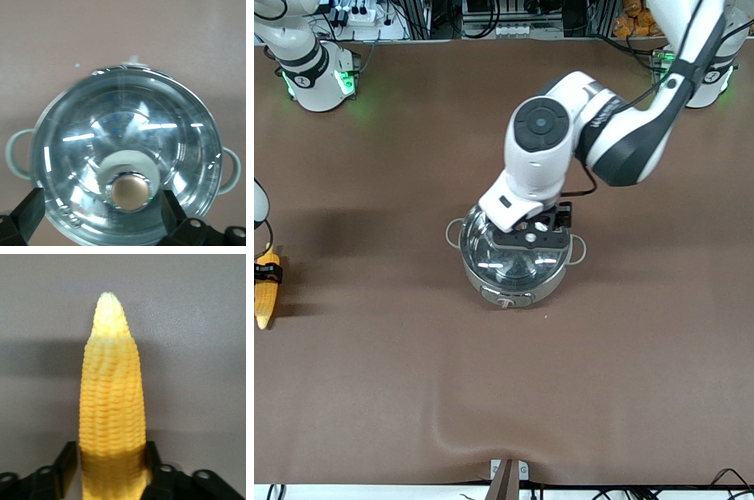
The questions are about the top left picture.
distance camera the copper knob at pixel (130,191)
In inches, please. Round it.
Looks like 7 in.
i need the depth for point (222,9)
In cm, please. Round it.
35 cm, roughly.
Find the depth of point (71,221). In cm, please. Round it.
I'd say 26 cm.
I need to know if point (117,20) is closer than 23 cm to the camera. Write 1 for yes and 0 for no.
0
